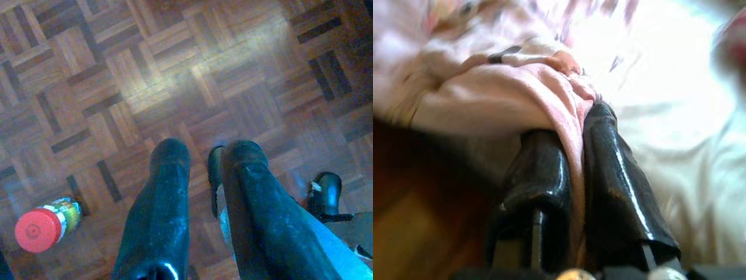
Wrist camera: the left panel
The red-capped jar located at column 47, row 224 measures 9.8 centimeters across.
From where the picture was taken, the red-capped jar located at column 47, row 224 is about 55.8 centimeters away.
